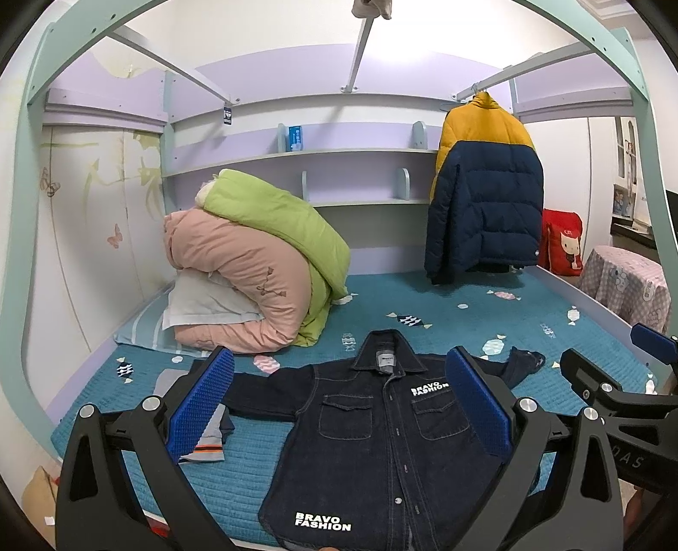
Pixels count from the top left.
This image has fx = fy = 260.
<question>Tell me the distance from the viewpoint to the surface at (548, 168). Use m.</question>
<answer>1.170</answer>
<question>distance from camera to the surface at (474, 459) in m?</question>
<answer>0.402</answer>
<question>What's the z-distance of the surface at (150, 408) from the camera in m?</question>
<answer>0.062</answer>
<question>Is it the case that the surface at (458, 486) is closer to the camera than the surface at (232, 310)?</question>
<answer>yep</answer>
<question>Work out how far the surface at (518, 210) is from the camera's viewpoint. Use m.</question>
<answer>0.869</answer>
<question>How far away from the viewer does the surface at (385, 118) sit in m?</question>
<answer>1.044</answer>
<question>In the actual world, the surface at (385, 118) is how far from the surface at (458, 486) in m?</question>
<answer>1.342</answer>
